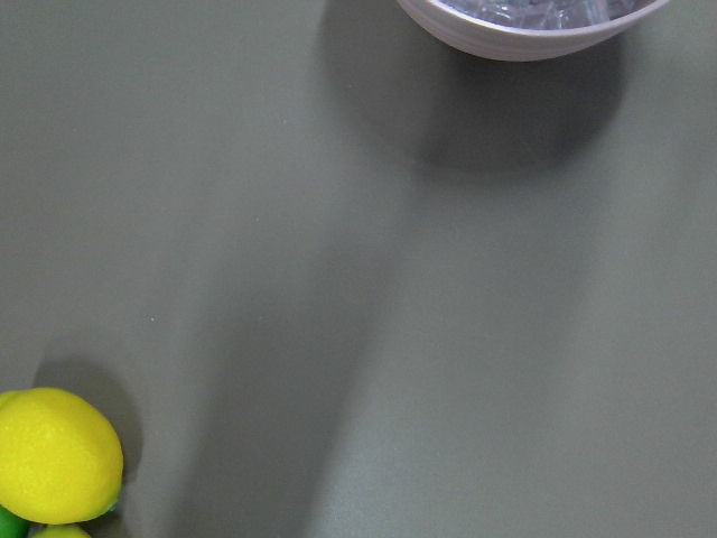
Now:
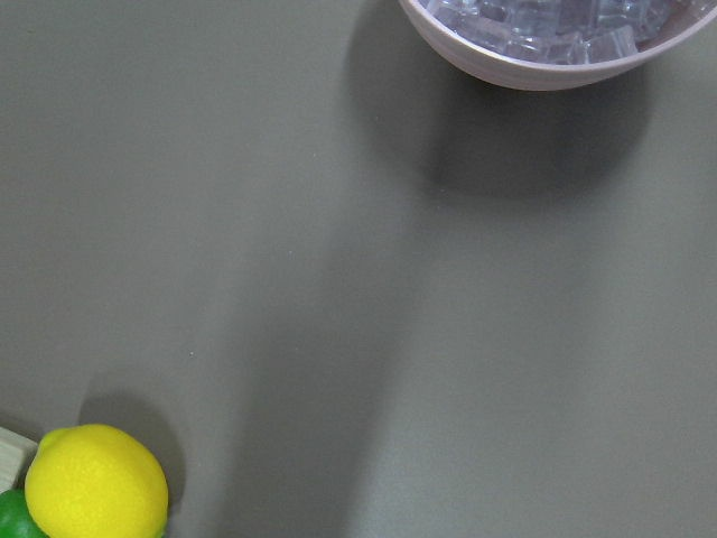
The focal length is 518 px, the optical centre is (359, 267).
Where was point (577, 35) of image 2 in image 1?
[551, 5]
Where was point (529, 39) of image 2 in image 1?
[504, 8]
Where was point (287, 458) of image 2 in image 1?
[247, 429]
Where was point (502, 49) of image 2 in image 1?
[477, 15]
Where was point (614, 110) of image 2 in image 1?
[588, 87]
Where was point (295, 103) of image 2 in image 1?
[267, 68]
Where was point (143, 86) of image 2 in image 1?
[112, 45]
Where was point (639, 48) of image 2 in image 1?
[611, 18]
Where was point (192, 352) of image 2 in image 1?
[153, 318]
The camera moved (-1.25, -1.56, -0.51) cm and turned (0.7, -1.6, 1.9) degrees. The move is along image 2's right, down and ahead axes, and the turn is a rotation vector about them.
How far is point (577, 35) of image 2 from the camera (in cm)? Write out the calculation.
In image 1: (551, 5)
Lens distortion: small
Corrected for the turn = (551, 5) rotated by (-0.7, 1.6, -1.9) degrees = (558, 4)
Shift in y = 4 - 35 = -31 px
Pixels from centre = 4 - 267 = -263 px
Depth = (focal length * move down - pixels from centre * move ahead) / shift = (518 * (-1.56) - (-263) * (-0.51)) / (-31) = (-808.08 - 134.13) / (-31) = -942.21 / (-31) = 30.4 cm
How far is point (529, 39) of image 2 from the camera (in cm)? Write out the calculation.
In image 1: (504, 8)
Lens distortion: small
Corrected for the turn = (504, 8) rotated by (-0.7, 1.6, -1.9) degrees = (510, 9)
Shift in y = 9 - 39 = -30 px
Pixels from centre = 9 - 267 = -258 px
Depth = (focal length * move down - pixels from centre * move ahead) / shift = (518 * (-1.56) - (-258) * (-0.51)) / (-30) = (-808.08 - 131.58) / (-30) = -939.66 / (-30) = 31.3 cm
